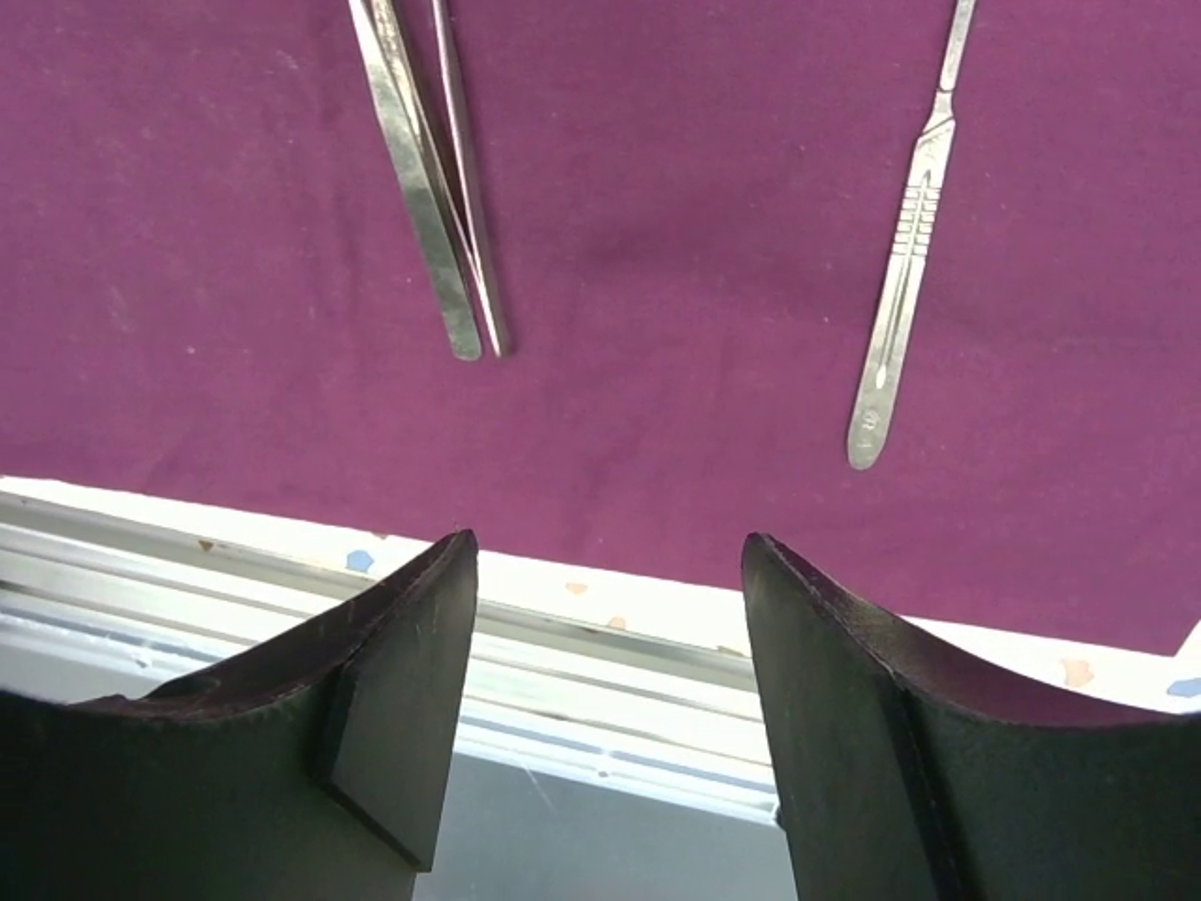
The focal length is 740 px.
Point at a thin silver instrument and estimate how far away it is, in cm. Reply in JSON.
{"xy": [453, 239], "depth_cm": 22.2}
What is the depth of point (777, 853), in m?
0.377
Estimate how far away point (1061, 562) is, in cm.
25.3
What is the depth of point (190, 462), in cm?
29.4
